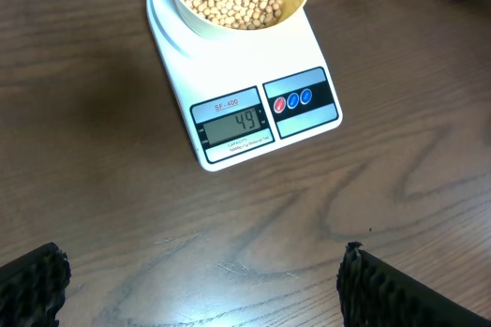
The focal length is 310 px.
Q: Is the scale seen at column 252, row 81 within 2.9 cm of the gripper's line of approach? Yes or no?
A: no
Q: What's the sideways correction so the jaws line up with the bowl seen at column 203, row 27?
A: left: 0.3 cm
Q: What advance is still needed to bring the fingertips level with the scale?
A: 21.4 cm
